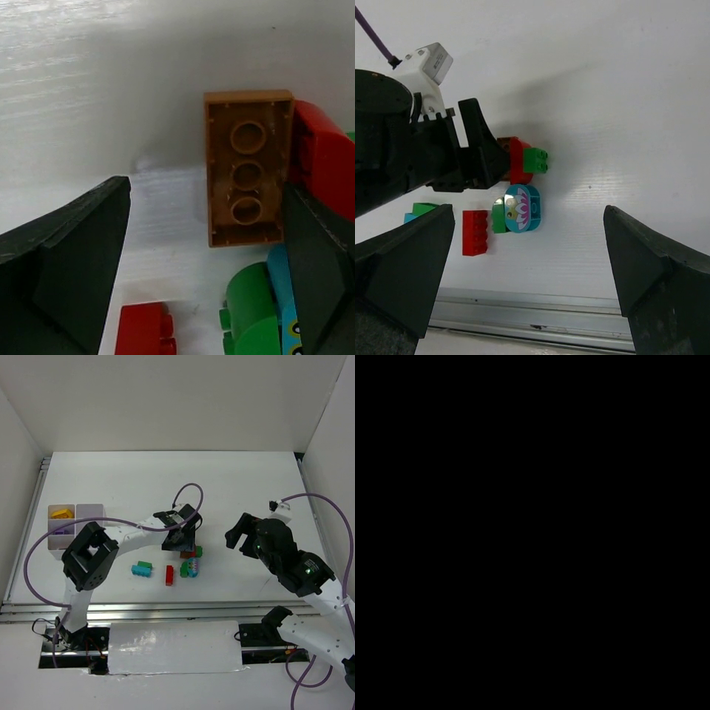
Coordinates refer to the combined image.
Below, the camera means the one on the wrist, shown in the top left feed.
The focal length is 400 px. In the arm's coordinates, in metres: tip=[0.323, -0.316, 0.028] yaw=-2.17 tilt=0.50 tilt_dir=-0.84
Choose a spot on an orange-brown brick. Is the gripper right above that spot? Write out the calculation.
Orange-brown brick: pixel (247, 168)
Going straight down, the gripper lands at: (202, 183)
Gap right in the picture: about 0.018 m
Gap up in the picture: about 0.006 m
Picture right, in the arm's axes = (cos(yaw), sin(yaw)) = (cos(-2.17), sin(-2.17)) = (-0.564, -0.826)
Picture up, in the arm's axes = (-sin(yaw), cos(yaw)) = (0.826, -0.564)
Move = gap right * picture right + gap up * picture up = 0.018 * (-0.564, -0.826) + 0.006 * (0.826, -0.564) = (-0.005, -0.018) m
Target = tip + move = (0.323, -0.316) + (-0.005, -0.018) = (0.318, -0.334) m
Distance to move = sqrt((-0.005)^2 + (-0.018)^2) = 0.019 m
Lined up (within 0.02 m)? 0.019 < 0.02, so yes
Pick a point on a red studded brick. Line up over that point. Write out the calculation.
Red studded brick: pixel (147, 349)
Going straight down, the gripper lands at: (202, 183)
Gap right in the picture: about -0.025 m
Gap up in the picture: about -0.072 m
Picture right, in the arm's axes = (cos(yaw), sin(yaw)) = (cos(-2.17), sin(-2.17)) = (-0.564, -0.826)
Picture up, in the arm's axes = (-sin(yaw), cos(yaw)) = (0.826, -0.564)
Move = gap right * picture right + gap up * picture up = -0.025 * (-0.564, -0.826) + (-0.072) * (0.826, -0.564) = (-0.045, 0.061) m
Target = tip + move = (0.323, -0.316) + (-0.045, 0.061) = (0.278, -0.255) m
Distance to move = sqrt((-0.045)^2 + 0.061^2) = 0.076 m
Lined up already (within 0.02 m)? 0.076 >= 0.02, so no
